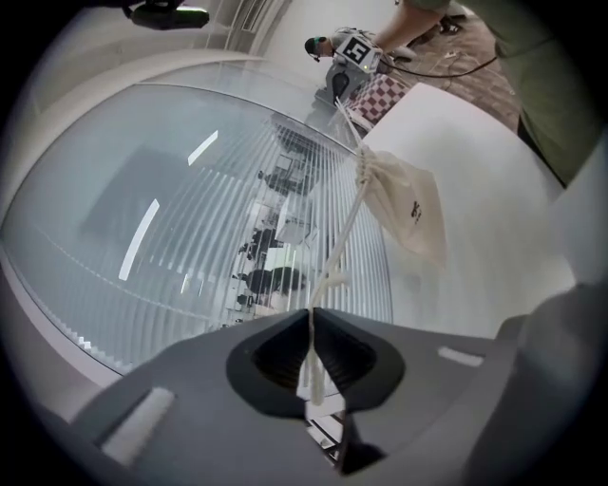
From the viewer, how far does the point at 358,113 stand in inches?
45.79

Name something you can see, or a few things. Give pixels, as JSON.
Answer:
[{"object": "knot", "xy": [364, 169]}]

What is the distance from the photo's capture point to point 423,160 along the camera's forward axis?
1.349 feet

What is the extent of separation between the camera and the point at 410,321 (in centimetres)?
30.4

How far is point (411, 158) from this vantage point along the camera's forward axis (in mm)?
459

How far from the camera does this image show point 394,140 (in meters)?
0.57

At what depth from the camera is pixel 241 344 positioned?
56 mm

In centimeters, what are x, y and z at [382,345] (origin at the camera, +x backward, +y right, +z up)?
(-5.7, 3.8, -5.2)

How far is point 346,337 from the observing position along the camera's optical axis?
0.07 meters

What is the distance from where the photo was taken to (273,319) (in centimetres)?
7.9
